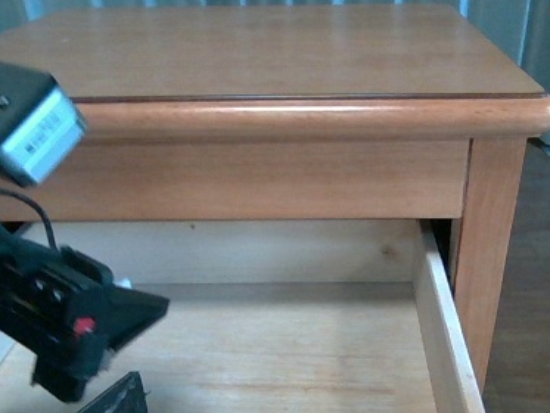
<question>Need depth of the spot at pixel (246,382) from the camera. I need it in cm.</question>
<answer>about 43.0 centimetres</answer>
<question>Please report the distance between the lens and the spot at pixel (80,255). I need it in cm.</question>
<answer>about 28.7 centimetres</answer>
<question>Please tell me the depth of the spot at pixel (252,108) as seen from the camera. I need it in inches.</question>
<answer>about 15.0 inches</answer>
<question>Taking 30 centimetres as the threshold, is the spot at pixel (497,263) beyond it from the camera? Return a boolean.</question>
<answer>true</answer>
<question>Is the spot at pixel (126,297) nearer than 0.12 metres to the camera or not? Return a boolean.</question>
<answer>false</answer>
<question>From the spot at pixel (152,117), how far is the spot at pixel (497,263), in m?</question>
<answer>about 0.266 metres</answer>
